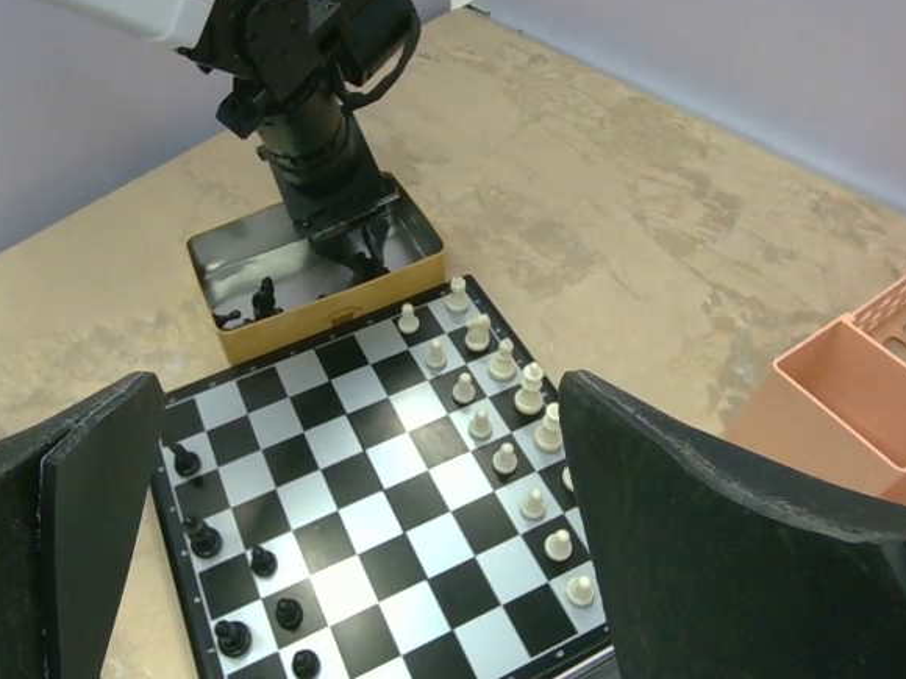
remaining gripper advance to the board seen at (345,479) (inches): 4.5
the board lateral side vs the fingertips: left
